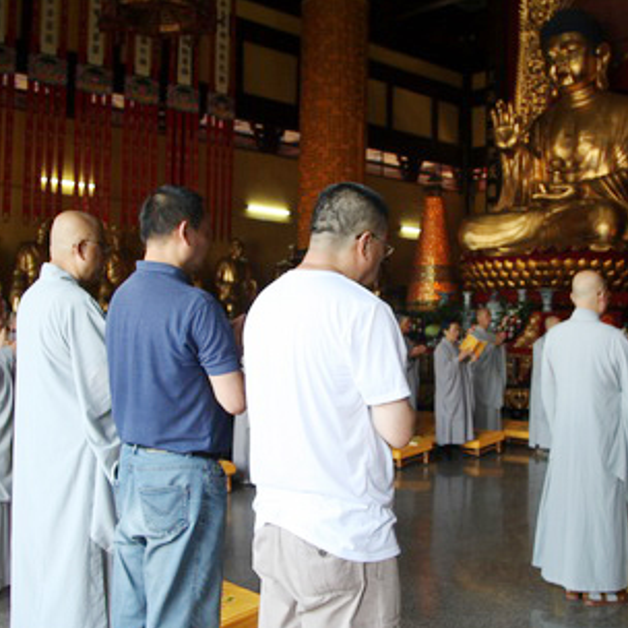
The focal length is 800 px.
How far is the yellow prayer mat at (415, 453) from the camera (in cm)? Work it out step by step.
Edges: (392, 453), (434, 445)
Physical span ≈ 31.0 cm
Span in pixels = √((434 − 392)² + (453 − 445)²) = 43 px
Depth = focal length × physical span / span in pixels = 800 × 31.0 / 43 = 576.7 cm
